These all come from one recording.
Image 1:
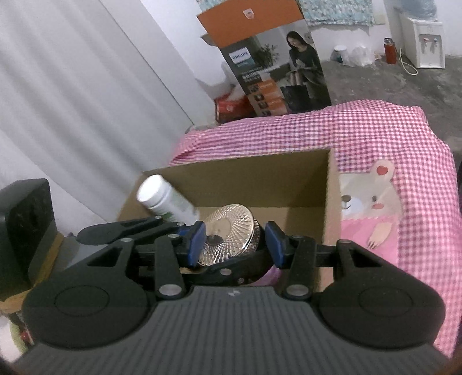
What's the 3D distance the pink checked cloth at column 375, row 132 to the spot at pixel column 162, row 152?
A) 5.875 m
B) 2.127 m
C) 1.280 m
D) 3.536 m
C

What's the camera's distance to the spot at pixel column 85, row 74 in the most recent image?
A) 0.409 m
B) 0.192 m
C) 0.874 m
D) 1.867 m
C

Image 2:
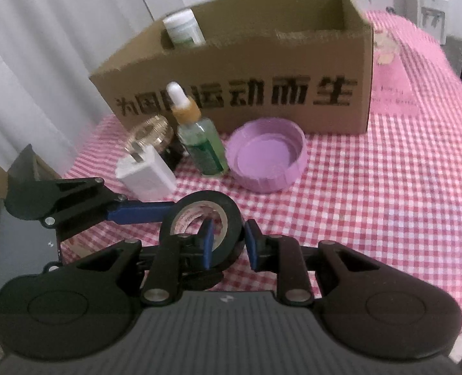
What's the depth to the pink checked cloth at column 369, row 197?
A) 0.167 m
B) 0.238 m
A

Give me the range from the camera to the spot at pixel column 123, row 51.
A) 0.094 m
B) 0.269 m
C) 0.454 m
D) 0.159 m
B

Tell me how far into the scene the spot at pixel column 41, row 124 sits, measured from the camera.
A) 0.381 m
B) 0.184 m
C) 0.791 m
C

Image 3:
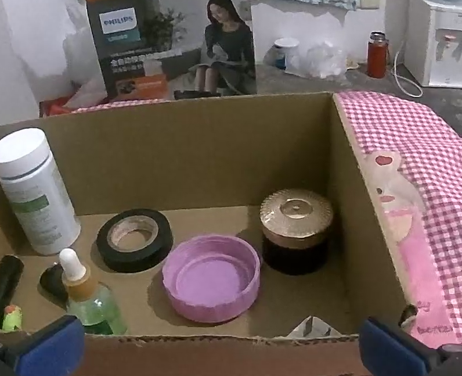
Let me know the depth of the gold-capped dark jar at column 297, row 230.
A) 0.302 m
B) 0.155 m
A

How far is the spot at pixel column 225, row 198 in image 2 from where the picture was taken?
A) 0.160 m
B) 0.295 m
A

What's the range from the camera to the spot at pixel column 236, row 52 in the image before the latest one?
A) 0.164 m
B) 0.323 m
A

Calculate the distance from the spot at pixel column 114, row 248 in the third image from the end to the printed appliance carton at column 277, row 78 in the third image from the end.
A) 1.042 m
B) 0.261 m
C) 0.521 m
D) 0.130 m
A

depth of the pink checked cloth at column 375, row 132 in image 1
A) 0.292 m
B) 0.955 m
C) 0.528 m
A

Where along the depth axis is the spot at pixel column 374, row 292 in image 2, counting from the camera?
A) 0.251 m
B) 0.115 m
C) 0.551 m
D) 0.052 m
D

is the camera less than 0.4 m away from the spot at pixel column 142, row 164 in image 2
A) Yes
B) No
A

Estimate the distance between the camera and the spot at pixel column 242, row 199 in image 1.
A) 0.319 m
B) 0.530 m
A

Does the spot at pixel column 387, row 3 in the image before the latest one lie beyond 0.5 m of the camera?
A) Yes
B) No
A

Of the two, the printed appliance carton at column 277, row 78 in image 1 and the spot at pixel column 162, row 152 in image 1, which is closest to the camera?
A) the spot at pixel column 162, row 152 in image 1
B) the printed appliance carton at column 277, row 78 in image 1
B

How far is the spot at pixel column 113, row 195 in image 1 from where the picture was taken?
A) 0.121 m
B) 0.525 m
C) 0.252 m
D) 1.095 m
D

